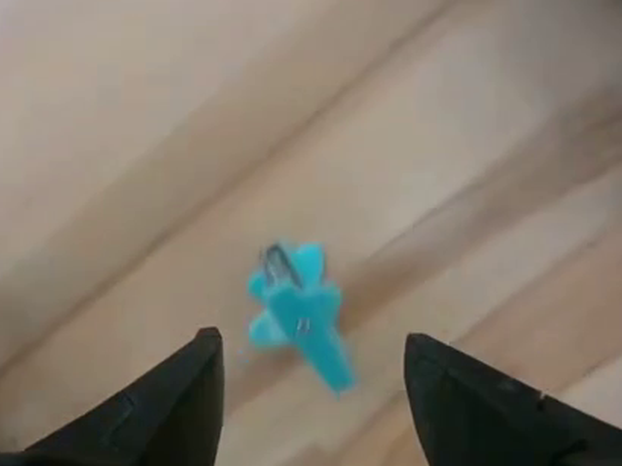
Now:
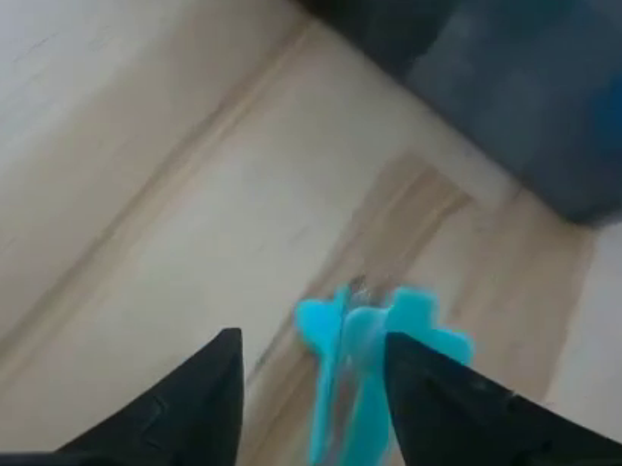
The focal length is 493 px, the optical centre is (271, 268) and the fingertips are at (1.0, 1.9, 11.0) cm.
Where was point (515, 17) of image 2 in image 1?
out of view
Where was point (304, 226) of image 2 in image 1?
[455, 153]
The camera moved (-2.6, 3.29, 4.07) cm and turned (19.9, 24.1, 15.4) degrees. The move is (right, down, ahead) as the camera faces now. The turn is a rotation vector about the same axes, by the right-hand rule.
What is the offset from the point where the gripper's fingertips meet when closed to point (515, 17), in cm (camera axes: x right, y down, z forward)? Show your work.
Same point in image 1: out of view, so can't triangulate
Depth ~ 14.5 cm
Right of the camera ~ 7.3 cm
Down from the camera ~ -7.5 cm
From the fingertips = (right, down, depth) - fingertips = (7.3, -7.5, 14.5) - (1.0, 1.9, 11.0) = (6.3, -9.4, 3.5) cm
Between the fingers? no
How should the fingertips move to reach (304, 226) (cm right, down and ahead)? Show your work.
Same point in image 1: (455, 153)
Lens distortion: small
Corrected for the turn = (455, 153) rotated by (-19.9, -24.1, -15.4) degrees = (227, 314)
Parallax in y = 314 - 226 = 88 px
Pixels from centre = 314 - 268 = 46 px
Depth = (focal length * move down - pixels from centre * move ahead) / parallax = (493 * 3.29 - 46 * 4.07) / 88 = (1621.97 - 187.22) / 88 = 1434.75 / 88 = 16.3 cm
Right of the camera = (x - centre x) * depth / focal length = (304 - 271) * 16.3 / 493 = 1.1 cm
Down from the camera = (y - centre y) * depth / focal length = (226 - 268) * 16.3 / 493 = -1.4 cm
From the fingertips = (right, down, depth) - fingertips = (1.1, -1.4, 16.3) - (1.0, 1.9, 11.0) = (0.1, -3.3, 5.3) cm
Between the fingers? no
